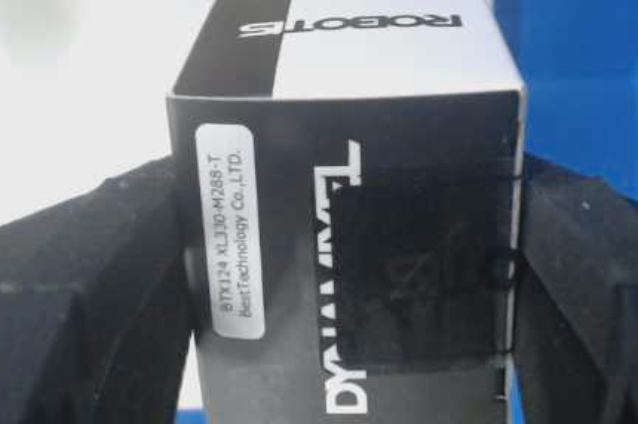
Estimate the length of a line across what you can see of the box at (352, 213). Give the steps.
True size: about 4.6 cm
Edge pixels: (183, 217), (519, 211)
Size in the image = sqrt((519 - 183)^2 + (217 - 211)^2) = 336 px
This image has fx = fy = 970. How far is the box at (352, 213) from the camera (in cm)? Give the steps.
Depth = focal length * true size / size in the image = 970 * 4.6 / 336 = 13.3 cm
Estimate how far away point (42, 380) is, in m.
0.08
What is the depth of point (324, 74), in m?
0.13
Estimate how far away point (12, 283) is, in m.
0.09
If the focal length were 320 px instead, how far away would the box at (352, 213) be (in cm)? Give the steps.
Depth = focal length * true size / size in the image = 320 * 4.6 / 336 = 4.4 cm
